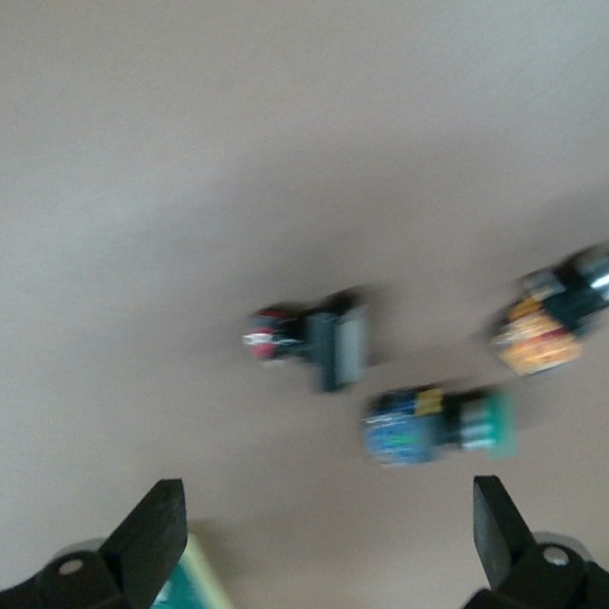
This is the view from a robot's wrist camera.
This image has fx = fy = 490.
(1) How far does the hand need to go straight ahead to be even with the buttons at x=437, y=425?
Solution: 10.9 centimetres.
